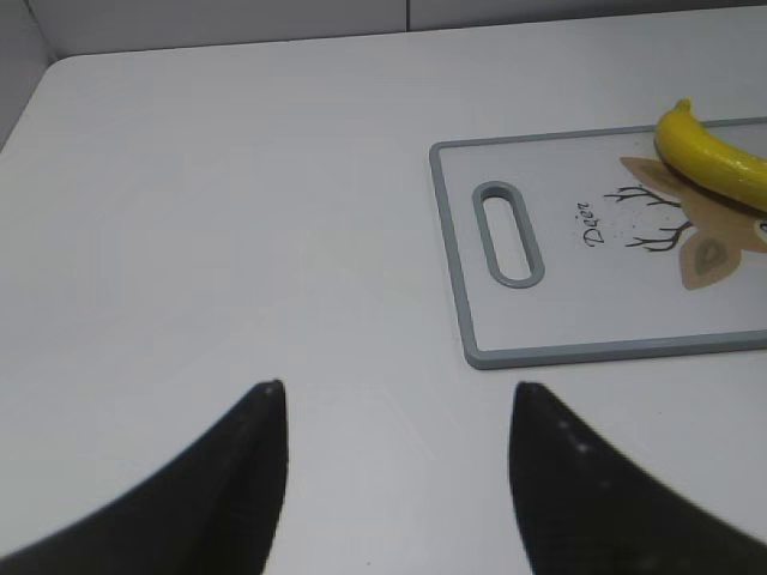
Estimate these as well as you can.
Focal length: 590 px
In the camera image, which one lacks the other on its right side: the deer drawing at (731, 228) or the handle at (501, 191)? The deer drawing
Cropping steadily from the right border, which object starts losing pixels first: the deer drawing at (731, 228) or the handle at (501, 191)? The deer drawing
